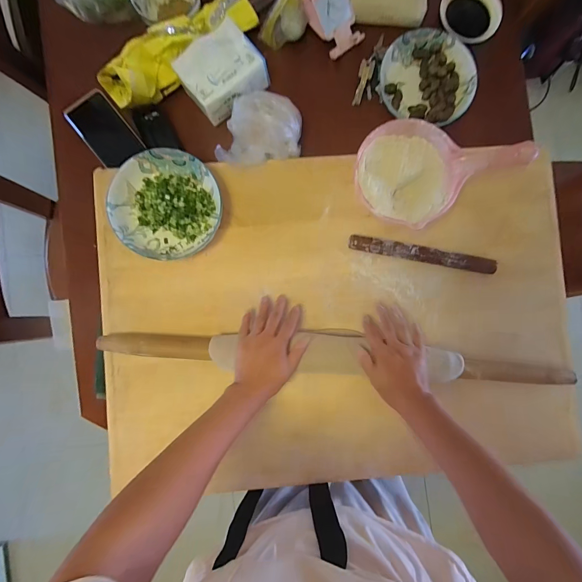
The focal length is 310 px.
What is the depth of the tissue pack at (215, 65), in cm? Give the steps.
Endpoints: (190, 98), (256, 47)
Physical size ≈ 14.5 cm
Size in the image = √((256 − 190)² + (98 − 47)²) = 83 px
Depth = focal length × physical size / size in the image = 310 × 14.5 / 83 = 54.2 cm
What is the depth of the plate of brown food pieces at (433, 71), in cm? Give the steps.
Endpoints: (378, 79), (478, 79)
Physical size ≈ 18.6 cm
Size in the image = 478 − 378 = 100 px
Depth = focal length × physical size / size in the image = 310 × 18.6 / 100 = 57.7 cm
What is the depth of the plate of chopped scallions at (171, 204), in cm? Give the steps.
Endpoints: (105, 204), (222, 204)
Physical size ≈ 19.3 cm
Size in the image = 222 − 105 = 117 px
Depth = focal length × physical size / size in the image = 310 × 19.3 / 117 = 51.1 cm
